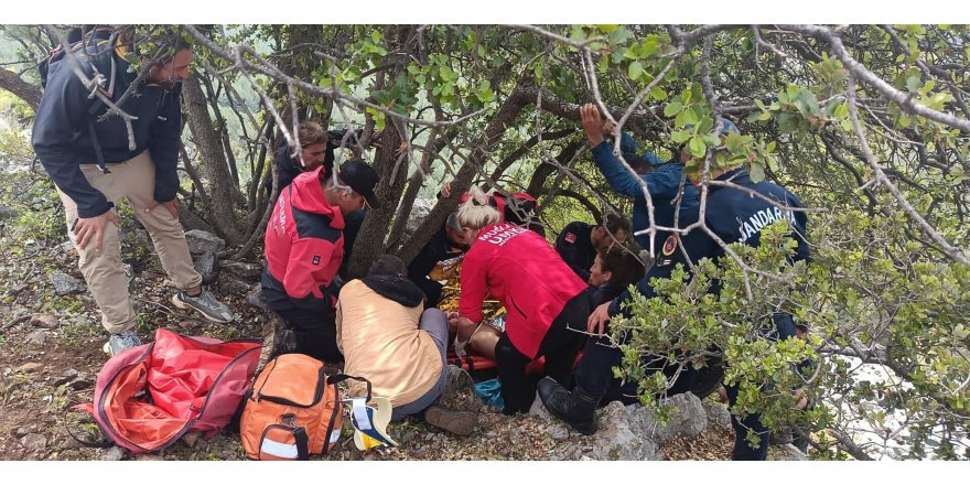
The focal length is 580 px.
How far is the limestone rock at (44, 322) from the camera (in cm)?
397.3
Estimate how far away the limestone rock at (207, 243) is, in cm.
482.8
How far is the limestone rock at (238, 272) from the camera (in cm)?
480.1
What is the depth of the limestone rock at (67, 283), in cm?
432.4
